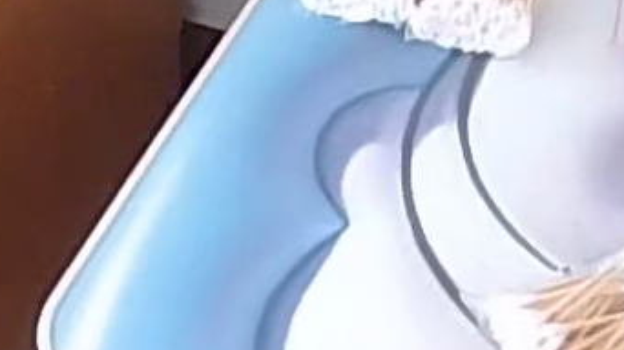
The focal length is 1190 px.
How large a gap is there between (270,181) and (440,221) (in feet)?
0.27

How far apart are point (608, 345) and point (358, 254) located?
0.12 metres

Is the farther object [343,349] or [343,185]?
[343,185]

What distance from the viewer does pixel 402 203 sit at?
55.3cm

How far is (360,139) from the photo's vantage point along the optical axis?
0.58 metres

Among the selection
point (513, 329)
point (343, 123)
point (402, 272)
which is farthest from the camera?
point (343, 123)

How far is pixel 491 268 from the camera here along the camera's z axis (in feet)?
1.72

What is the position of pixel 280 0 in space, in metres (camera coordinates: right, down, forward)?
(-0.017, -0.094, 0.647)

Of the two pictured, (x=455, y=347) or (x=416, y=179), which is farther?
(x=416, y=179)

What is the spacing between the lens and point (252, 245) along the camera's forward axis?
53.7 cm

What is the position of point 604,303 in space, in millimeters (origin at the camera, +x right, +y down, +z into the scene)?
(118, 52, 484)

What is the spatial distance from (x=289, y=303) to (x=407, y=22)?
176 mm

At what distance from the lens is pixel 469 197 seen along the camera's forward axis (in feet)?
1.82

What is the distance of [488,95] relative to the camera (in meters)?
0.60

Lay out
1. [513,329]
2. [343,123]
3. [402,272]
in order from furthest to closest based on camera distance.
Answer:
[343,123] → [402,272] → [513,329]

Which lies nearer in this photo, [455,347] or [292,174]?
[455,347]

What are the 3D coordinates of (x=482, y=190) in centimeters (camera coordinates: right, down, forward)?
(7.9, 0.7, 55.7)

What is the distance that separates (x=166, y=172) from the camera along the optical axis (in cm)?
56.9

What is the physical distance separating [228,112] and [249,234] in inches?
3.21

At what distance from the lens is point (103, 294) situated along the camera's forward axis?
521mm

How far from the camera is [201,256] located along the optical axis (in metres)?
0.53

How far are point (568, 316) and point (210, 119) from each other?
0.21 metres

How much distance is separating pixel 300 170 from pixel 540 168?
114 millimetres
